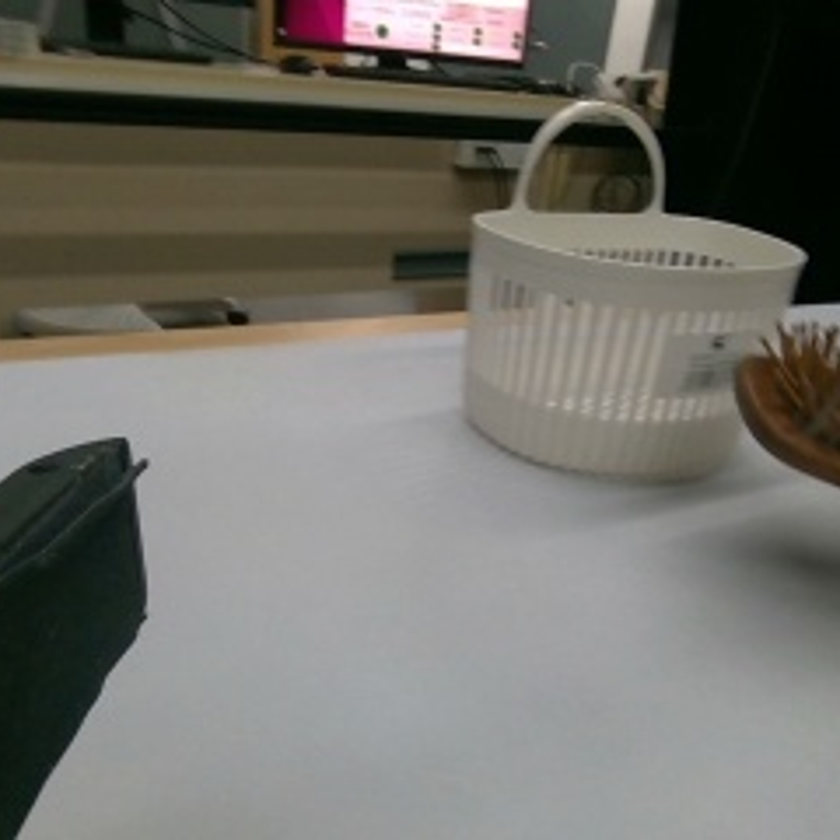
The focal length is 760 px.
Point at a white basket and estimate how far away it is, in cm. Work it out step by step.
Position in the image: (628, 302)
Endpoints: (475, 244), (750, 349)
Size in pixels = √((750 - 475)² + (349 - 244)²) = 294 px
Real size ≈ 13.0 cm
Depth = focal length · real size / size in pixels = 760 · 13.0 / 294 = 33.6 cm
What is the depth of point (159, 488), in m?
0.312
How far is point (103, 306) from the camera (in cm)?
144.1
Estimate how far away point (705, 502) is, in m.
0.342
